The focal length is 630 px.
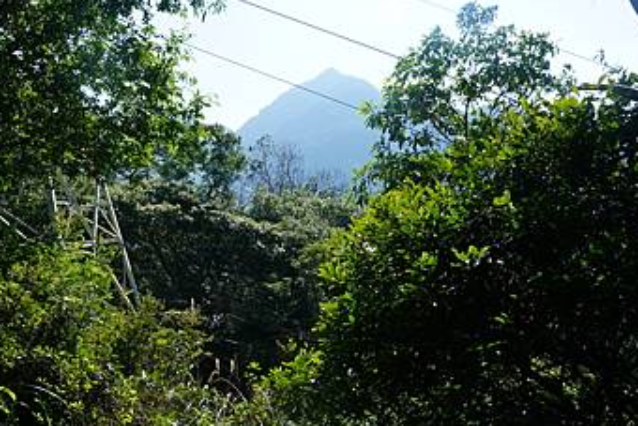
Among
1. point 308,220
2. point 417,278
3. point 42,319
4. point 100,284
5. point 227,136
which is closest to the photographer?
point 417,278

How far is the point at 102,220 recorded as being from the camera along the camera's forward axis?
15.6 metres

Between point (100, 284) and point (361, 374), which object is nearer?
point (361, 374)

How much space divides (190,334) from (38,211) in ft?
9.23

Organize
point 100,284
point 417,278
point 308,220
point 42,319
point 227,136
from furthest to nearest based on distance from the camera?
point 308,220 > point 227,136 > point 100,284 > point 42,319 > point 417,278

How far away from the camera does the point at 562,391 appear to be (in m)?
2.98

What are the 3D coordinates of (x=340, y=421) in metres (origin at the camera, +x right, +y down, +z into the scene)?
(0.10, 1.10, 3.44)

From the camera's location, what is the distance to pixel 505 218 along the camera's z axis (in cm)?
318

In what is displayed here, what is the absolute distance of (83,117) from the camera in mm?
5865

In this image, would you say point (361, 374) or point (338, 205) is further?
point (338, 205)

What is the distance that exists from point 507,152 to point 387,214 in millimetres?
669

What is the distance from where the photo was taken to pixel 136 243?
20.8 meters

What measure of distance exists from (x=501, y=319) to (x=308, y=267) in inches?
669

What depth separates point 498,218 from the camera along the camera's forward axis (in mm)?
3198

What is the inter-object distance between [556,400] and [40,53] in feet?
16.3

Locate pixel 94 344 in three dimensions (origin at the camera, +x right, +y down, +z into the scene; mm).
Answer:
(-1978, 1167, 5378)

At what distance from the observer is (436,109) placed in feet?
28.7

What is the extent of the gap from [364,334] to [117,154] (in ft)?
13.0

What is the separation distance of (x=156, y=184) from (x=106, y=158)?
54.9 ft

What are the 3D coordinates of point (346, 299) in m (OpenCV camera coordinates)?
(0.13, 0.45, 3.37)

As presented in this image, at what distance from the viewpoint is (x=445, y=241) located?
126 inches

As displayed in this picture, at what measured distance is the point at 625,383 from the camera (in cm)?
293

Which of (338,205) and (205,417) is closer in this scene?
(205,417)
